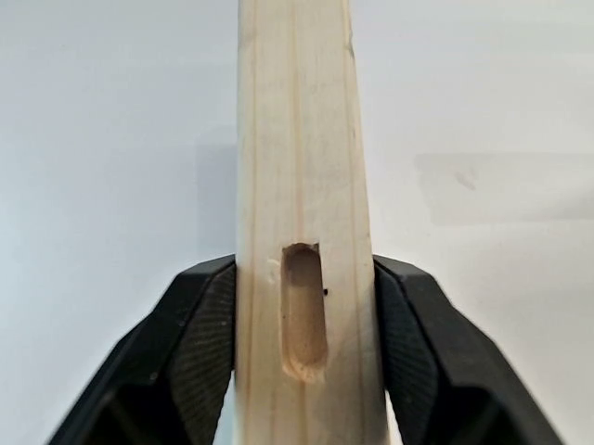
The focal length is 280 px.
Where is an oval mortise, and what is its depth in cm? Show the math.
Location: (304, 313)
Opposite edges: (301, 243), (305, 382)
Apparent span = √((305 - 301)² + (382 - 243)²) = 139 px
Physical span ≈ 3.8 cm
Depth = focal length · physical span / apparent span = 280 · 3.8 / 139 = 7.7 cm
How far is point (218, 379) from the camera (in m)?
0.071
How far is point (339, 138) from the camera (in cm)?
9.2
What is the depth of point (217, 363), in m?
0.070
